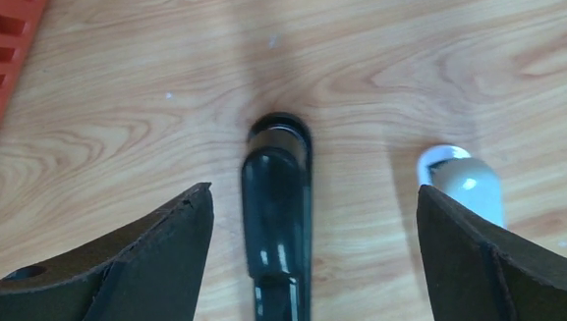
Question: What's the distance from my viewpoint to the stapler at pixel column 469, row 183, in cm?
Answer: 18.6 cm

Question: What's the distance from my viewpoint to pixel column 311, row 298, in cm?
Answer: 25.6 cm

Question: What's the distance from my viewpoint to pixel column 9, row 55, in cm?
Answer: 21.9 cm

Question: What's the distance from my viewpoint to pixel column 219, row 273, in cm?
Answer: 25.8 cm

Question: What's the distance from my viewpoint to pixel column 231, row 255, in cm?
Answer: 25.6 cm

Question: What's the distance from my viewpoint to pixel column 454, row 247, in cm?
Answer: 10.6 cm

